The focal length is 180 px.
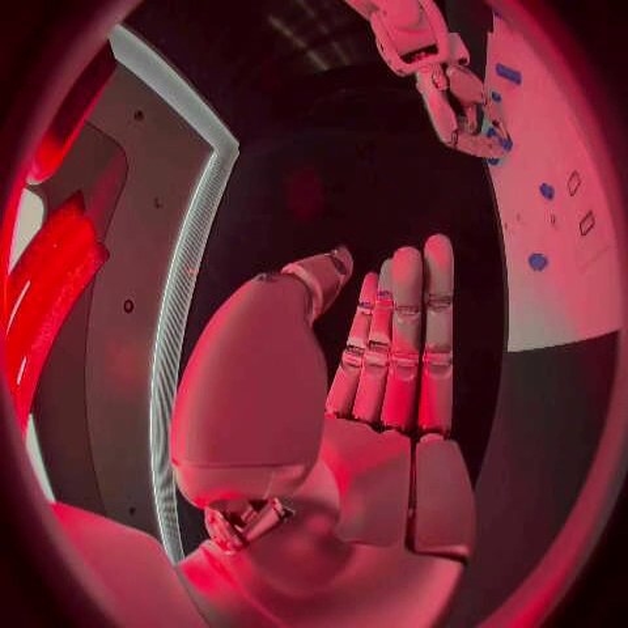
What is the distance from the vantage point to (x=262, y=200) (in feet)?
3.557

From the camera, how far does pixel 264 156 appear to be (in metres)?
1.216

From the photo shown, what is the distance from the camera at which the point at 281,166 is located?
1.087 metres

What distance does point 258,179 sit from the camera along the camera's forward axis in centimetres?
116.9

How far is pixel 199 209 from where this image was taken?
1256 mm

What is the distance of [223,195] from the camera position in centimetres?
136.5

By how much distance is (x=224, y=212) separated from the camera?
127.4 cm
